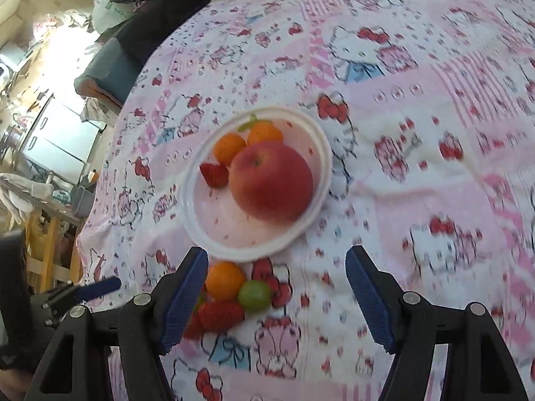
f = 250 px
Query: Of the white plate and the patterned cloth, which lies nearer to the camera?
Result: The patterned cloth.
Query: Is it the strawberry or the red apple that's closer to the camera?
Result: The red apple.
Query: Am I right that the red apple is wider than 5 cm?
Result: Yes.
